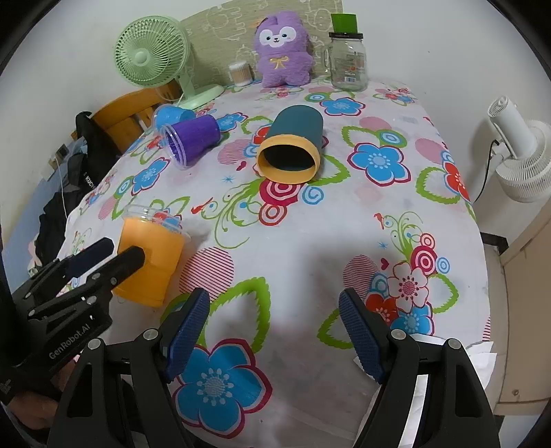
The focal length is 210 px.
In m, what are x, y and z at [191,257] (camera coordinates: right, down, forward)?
(-0.085, 0.022, 0.208)

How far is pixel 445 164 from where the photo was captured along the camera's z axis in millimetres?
210

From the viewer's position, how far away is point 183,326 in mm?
80

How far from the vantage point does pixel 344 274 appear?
168mm

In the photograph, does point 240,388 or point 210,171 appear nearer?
point 240,388

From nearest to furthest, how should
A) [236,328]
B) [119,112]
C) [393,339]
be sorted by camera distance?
[393,339], [236,328], [119,112]

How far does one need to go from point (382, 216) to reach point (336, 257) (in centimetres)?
6.5

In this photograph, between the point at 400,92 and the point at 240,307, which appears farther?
the point at 400,92

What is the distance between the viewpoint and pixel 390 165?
22.3cm

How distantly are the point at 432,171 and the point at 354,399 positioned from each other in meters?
0.266

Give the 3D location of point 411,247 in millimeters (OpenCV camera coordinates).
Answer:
(125, 11, 164)

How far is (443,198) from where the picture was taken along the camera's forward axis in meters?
0.184

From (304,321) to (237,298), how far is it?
6.0 centimetres

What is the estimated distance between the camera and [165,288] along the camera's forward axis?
17.5 cm

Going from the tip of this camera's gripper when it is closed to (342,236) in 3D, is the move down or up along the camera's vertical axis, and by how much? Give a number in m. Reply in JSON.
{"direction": "up", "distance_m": 0.036}

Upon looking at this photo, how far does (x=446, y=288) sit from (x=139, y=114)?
3.401ft

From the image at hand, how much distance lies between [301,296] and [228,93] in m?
0.566

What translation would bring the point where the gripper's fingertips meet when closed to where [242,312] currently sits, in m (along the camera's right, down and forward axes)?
(-0.027, 0.027, 0.038)

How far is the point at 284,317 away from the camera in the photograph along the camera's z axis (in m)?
0.159

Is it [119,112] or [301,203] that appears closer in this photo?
[301,203]

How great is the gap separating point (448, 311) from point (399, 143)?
23.2 centimetres

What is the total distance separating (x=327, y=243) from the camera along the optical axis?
0.610 feet

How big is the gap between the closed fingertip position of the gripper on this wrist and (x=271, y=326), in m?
0.045

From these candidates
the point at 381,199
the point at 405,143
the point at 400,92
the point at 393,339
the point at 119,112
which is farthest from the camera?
the point at 119,112

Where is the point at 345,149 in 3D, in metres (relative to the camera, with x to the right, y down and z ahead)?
(0.095, -0.115, 0.252)

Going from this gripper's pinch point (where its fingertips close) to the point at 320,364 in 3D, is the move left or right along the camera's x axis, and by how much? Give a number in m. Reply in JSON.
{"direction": "right", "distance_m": 0.033}

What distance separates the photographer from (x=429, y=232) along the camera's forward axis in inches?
6.60
